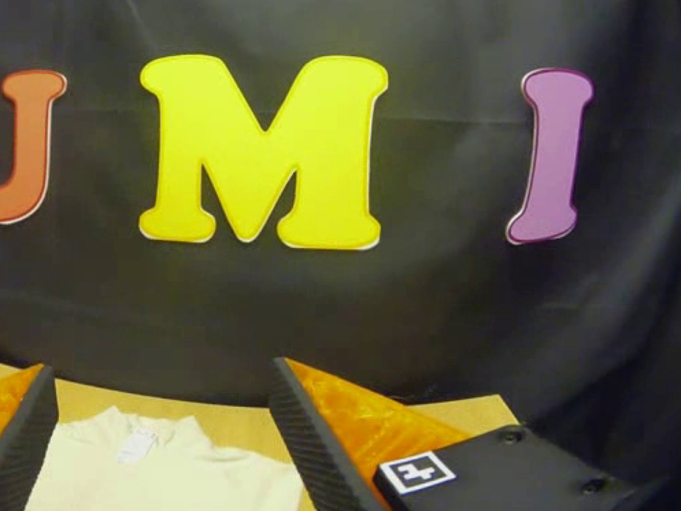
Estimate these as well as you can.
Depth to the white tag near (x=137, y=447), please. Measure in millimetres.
586

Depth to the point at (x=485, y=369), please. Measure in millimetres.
827

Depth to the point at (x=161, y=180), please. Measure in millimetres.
602

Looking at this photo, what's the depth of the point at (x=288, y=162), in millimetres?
614

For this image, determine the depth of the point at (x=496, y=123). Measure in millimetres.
637

